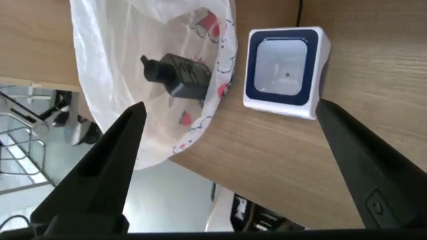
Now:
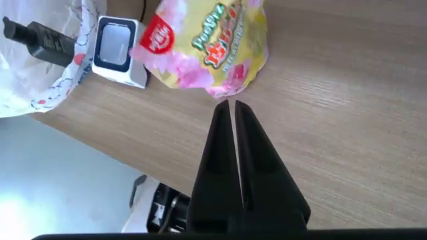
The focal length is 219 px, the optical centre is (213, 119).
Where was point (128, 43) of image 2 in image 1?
[304, 61]
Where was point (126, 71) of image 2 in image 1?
[303, 103]
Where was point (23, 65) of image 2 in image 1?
[147, 100]
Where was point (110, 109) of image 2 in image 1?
[264, 148]
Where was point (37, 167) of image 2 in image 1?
[137, 175]
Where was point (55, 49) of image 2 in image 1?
[192, 82]
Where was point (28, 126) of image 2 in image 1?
hidden
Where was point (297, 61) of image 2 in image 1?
out of view
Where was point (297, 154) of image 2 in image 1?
out of view
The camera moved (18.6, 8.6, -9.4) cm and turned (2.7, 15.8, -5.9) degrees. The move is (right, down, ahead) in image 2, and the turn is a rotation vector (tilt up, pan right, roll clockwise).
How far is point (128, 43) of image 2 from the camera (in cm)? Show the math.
In image 1: (304, 61)
Lens distortion: small
With the camera's turn undone = (304, 61) rotated by (-2.7, -15.8, 5.9) degrees = (243, 82)
Disparity in x = 243 - 128 = 115 px
Pixels from centre = 243 - 213 = 30 px
Depth = (focal length × move right - pixels from centre × move ahead) / disparity = (219 × 18.6 - 30 × (-9.4)) / 115 = (4073.4 - (-282)) / 115 = 4355.4 / 115 = 37.9 cm
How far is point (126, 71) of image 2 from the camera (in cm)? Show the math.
In image 1: (303, 103)
Lens distortion: small
With the camera's turn undone = (303, 103) rotated by (-2.7, -15.8, 5.9) degrees = (239, 120)
Disparity in x = 239 - 126 = 113 px
Pixels from centre = 239 - 213 = 26 px
Depth = (focal length × move right - pixels from centre × move ahead) / disparity = (219 × 18.6 - 26 × (-9.4)) / 113 = (4073.4 - (-244.4)) / 113 = 4317.8 / 113 = 38.2 cm
